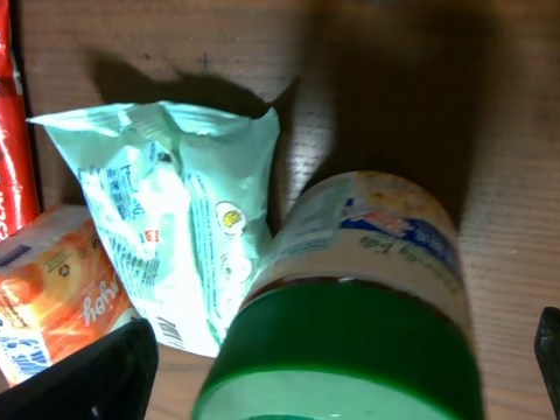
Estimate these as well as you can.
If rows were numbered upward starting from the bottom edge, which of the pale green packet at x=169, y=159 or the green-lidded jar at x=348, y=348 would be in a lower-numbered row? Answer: The green-lidded jar
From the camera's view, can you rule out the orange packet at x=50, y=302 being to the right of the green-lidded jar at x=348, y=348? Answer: Yes
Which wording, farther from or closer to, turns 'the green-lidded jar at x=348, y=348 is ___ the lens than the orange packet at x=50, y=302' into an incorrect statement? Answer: Farther from
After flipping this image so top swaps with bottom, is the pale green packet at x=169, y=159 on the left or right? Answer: Left
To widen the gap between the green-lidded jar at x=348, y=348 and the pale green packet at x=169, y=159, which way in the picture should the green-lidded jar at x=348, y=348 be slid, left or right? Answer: Right
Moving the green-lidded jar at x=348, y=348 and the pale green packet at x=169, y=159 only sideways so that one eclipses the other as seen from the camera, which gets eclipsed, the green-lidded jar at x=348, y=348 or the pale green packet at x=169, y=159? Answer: The pale green packet
